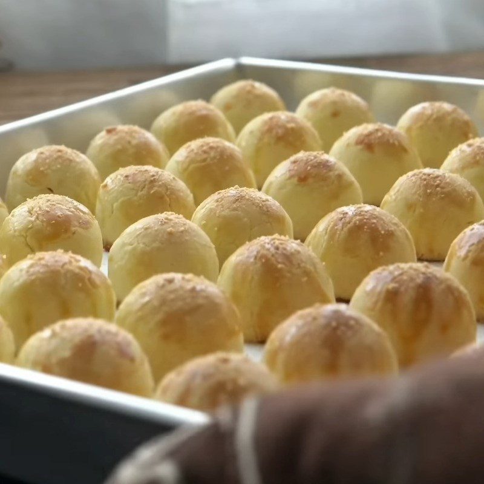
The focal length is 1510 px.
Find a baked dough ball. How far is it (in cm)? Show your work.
Pixel: (90, 355)
Edge pixels: (27, 340), (150, 371)
Size in pixels = sqrt((150 - 27)^2 + (371 - 340)^2) = 127 px
True size: about 3.9 cm
Depth = focal length * true size / size in pixels = 1510 * 3.9 / 127 = 46.4 cm
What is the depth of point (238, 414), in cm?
36.2
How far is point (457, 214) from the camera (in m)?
0.61
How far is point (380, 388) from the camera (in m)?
0.36
